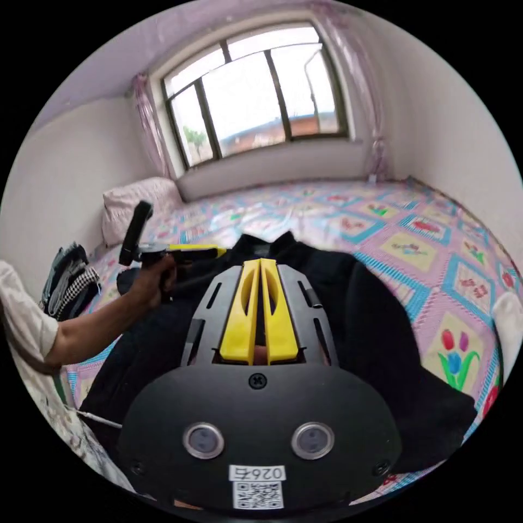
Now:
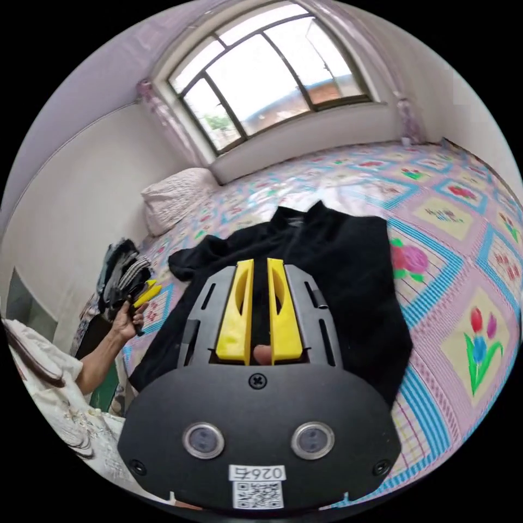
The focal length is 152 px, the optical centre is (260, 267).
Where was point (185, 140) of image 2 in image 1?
[159, 148]
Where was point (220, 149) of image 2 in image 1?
[191, 164]
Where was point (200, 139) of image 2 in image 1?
[174, 150]
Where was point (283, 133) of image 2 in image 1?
[255, 158]
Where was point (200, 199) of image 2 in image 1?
[161, 213]
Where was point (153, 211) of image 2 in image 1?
[111, 218]
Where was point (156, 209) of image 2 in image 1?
[114, 216]
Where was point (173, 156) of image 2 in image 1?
[143, 162]
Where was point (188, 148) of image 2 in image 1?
[160, 157]
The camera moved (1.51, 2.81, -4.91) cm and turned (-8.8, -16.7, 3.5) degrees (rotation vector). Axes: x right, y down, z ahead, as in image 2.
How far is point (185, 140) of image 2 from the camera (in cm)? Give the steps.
Same point in image 1: (159, 148)
Lens distortion: too large to triangulate
Depth by eye ≈ 174.7 cm
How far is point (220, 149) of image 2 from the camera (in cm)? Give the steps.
Same point in image 1: (191, 164)
Lens distortion: too large to triangulate
Depth by eye ≈ 202.5 cm
